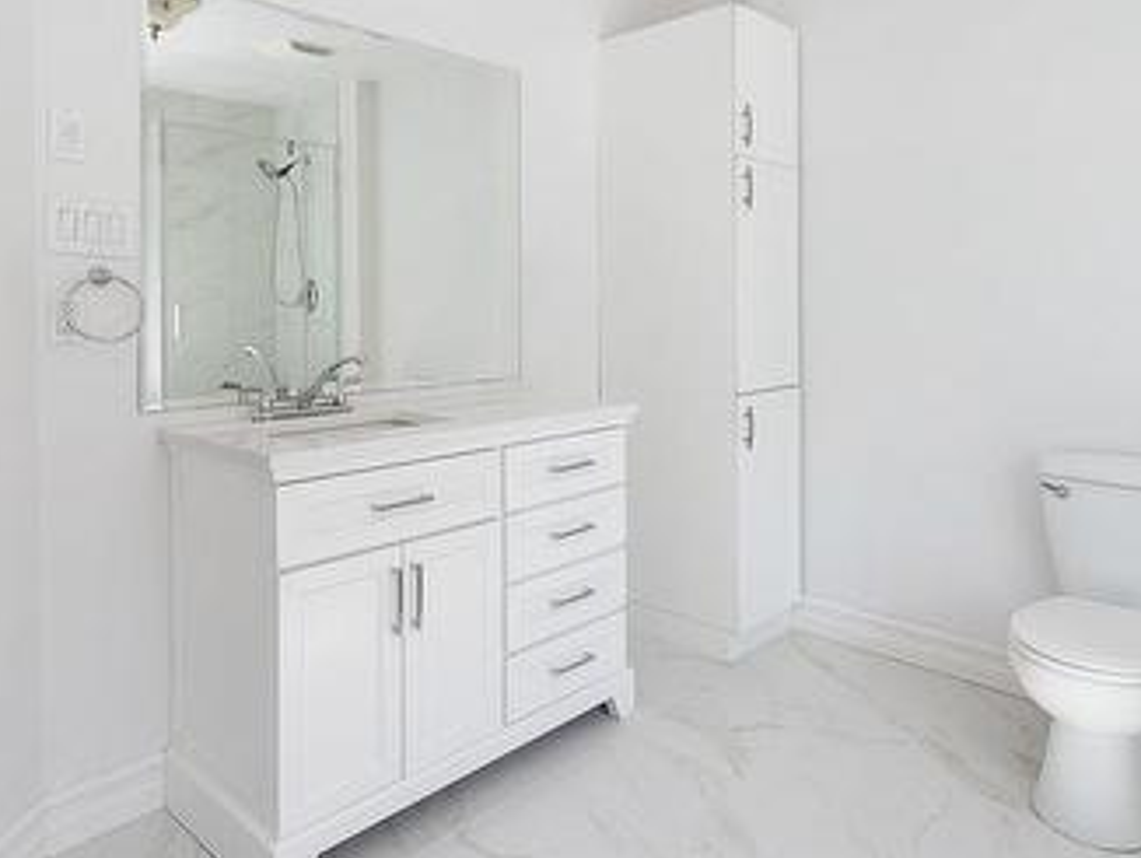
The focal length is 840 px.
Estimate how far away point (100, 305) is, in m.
1.791
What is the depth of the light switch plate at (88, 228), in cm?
181.0
